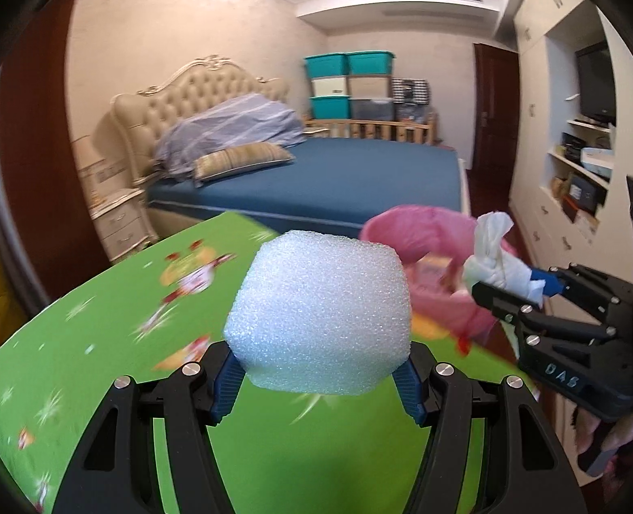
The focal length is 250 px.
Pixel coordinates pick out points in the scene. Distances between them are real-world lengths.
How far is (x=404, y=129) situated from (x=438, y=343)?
10.149 feet

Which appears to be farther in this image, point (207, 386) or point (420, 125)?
point (420, 125)

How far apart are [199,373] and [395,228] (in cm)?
39.8

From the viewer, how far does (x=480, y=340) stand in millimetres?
253

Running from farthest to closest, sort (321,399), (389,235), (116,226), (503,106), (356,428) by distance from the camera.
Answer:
1. (503,106)
2. (116,226)
3. (389,235)
4. (321,399)
5. (356,428)

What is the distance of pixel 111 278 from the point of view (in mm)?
343

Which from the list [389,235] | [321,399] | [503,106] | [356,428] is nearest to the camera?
[356,428]

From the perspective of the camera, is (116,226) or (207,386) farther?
(116,226)

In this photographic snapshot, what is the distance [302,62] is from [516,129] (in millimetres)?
3149

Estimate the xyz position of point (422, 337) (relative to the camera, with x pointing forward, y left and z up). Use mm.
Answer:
(223, -104, -79)

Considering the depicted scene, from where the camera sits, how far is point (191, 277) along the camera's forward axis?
0.331m

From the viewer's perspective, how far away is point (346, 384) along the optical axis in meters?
0.096

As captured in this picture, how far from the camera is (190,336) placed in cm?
24.0

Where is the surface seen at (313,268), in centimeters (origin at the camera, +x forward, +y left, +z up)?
(9.2, 0.1, -0.4)

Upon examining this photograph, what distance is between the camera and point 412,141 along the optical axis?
269.9 centimetres

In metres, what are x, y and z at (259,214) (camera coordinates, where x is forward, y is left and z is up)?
(1.020, 0.236, 0.176)

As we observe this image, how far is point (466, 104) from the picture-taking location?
2.657 m

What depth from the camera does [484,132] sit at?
2.596 meters

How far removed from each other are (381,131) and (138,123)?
2.695m

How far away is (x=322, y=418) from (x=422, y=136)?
10.382ft

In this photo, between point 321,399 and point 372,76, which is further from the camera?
point 372,76

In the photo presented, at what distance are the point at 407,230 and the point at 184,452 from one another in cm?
44.4

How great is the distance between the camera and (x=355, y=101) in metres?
2.781
